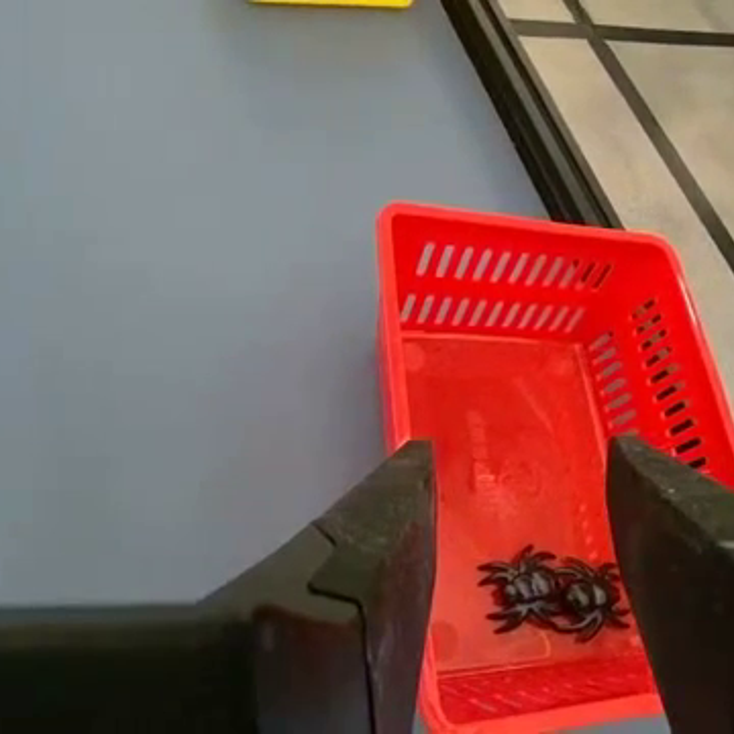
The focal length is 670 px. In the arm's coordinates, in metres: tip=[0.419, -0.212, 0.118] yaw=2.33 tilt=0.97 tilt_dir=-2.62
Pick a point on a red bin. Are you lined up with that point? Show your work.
Red bin: pixel (508, 261)
Spot straight below the gripper: (368, 622)
Offset right in the picture ≈ 0.032 m
Offset up in the picture ≈ 0.117 m
Picture right, in the arm's axes = (cos(yaw), sin(yaw)) = (cos(2.33), sin(2.33)) = (-0.688, 0.725)
Picture up, in the arm's axes = (-sin(yaw), cos(yaw)) = (-0.725, -0.688)
Move = offset right · picture right + offset up · picture up = 0.032 · (-0.688, 0.725) + 0.117 · (-0.725, -0.688) = (-0.107, -0.057) m
Target = tip + move = (0.419, -0.212) + (-0.107, -0.057) = (0.312, -0.269) m
Distance to move = √((-0.107)² + (-0.057)²) = 0.121 m
Lined up (within 0.02 m)? 0.121 ≥ 0.02, so no
